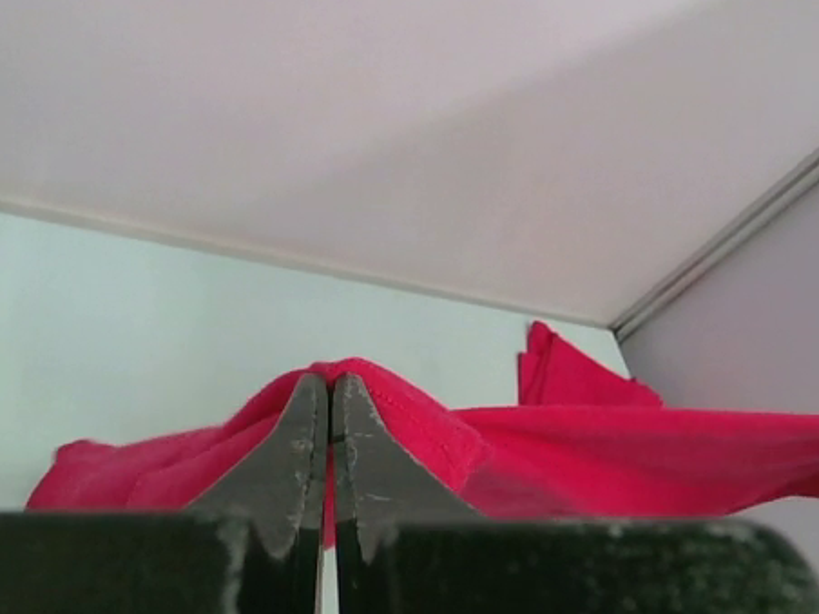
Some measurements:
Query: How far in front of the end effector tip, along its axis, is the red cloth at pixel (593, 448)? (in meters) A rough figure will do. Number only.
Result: 0.03
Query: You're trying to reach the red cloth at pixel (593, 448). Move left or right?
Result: right
